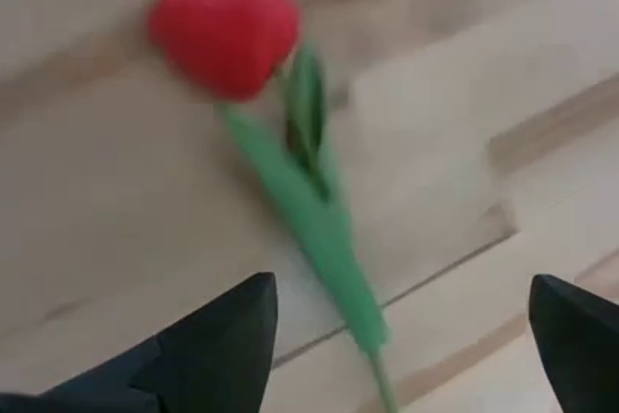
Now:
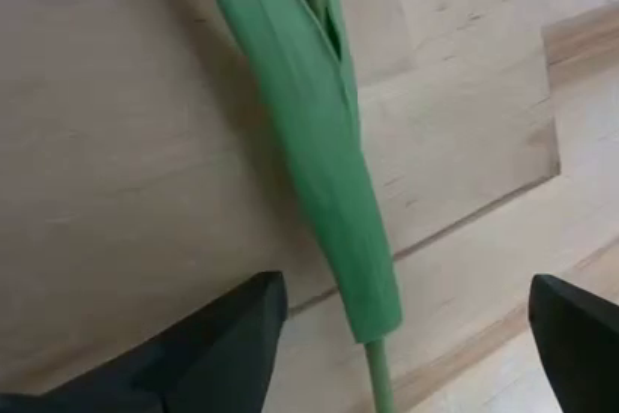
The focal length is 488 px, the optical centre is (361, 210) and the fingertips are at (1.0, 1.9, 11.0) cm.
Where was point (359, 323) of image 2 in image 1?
[361, 335]
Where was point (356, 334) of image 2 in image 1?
[360, 344]
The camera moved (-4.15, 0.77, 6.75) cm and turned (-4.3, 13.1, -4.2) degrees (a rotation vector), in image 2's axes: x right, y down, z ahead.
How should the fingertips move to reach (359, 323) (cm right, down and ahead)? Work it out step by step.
Match in image 1: (361, 335)
Lens distortion: small
Without the rotation = (361, 335) rotated by (4.3, -13.1, 4.2) degrees = (240, 295)
Parallax in x = 240 - 359 = -119 px
Pixels from centre = 240 - 361 = -121 px
Depth = (focal length × move right - pixels from centre × move ahead) / parallax = (488 × (-4.15) - (-121) × 6.75) / (-119) = (-2025.2 - (-816.75)) / (-119) = -1208.45 / (-119) = 10.2 cm
Right of the camera = (x - centre x) × depth / focal length = (359 - 361) × 10.2 / 488 = 0.0 cm
Down from the camera = (y - centre y) × depth / focal length = (323 - 210) × 10.2 / 488 = 2.4 cm
From the fingertips = (right, down, depth) - fingertips = (0.0, 2.4, 10.2) - (1.0, 1.9, 11.0) = (-1.0, 0.5, -0.8) cm
Would the fingertips close on that exact spot? yes
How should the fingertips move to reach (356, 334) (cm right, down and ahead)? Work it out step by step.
Match in image 1: (360, 344)
Lens distortion: small
Without the rotation = (360, 344) rotated by (4.3, -13.1, 4.2) degrees = (239, 304)
Parallax in x = 239 - 356 = -117 px
Pixels from centre = 239 - 361 = -122 px
Depth = (focal length × move right - pixels from centre × move ahead) / parallax = (488 × (-4.15) - (-122) × 6.75) / (-117) = (-2025.2 - (-823.5)) / (-117) = -1201.7 / (-117) = 10.3 cm
Right of the camera = (x - centre x) × depth / focal length = (356 - 361) × 10.3 / 488 = -0.1 cm
Down from the camera = (y - centre y) × depth / focal length = (334 - 210) × 10.3 / 488 = 2.6 cm
From the fingertips = (right, down, depth) - fingertips = (-0.1, 2.6, 10.3) - (1.0, 1.9, 11.0) = (-1.1, 0.7, -0.7) cm
Would the fingertips close on that exact spot? yes
